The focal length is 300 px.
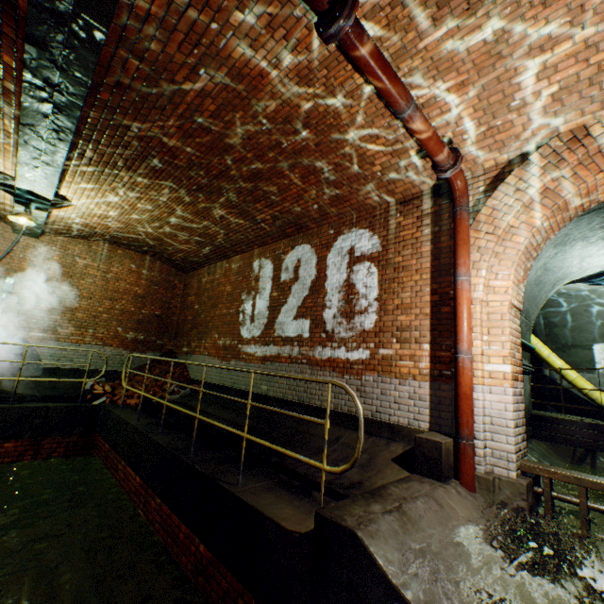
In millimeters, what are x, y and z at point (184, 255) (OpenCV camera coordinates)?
(-3912, -1555, 10055)

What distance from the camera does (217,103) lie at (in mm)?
4008

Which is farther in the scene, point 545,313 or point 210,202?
point 545,313

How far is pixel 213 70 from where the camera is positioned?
11.5 ft

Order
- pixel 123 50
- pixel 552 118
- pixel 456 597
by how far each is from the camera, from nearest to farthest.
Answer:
pixel 456 597, pixel 123 50, pixel 552 118

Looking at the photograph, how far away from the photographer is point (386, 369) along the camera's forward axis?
15.9ft

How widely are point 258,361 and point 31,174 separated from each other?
562 centimetres

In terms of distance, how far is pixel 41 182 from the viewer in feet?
18.5

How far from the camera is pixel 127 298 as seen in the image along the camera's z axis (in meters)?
10.3

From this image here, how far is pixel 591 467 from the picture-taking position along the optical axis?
18.9ft

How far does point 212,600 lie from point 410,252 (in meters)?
5.20

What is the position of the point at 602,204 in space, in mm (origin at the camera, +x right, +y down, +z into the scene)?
(5159, -1677, 5184)

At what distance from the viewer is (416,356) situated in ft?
14.9

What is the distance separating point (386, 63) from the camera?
280cm

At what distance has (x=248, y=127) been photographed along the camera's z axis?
4.46m

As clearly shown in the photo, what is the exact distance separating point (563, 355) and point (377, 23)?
501 inches

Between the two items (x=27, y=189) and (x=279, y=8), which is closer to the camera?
(x=279, y=8)

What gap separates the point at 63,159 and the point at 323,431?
6.12 meters

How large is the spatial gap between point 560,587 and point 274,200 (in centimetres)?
636

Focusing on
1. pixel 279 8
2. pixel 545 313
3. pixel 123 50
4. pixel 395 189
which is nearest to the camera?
pixel 279 8

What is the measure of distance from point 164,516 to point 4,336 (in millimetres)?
7236

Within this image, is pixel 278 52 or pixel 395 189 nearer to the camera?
pixel 278 52

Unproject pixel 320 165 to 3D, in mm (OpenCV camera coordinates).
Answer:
(309, -2293, 5078)
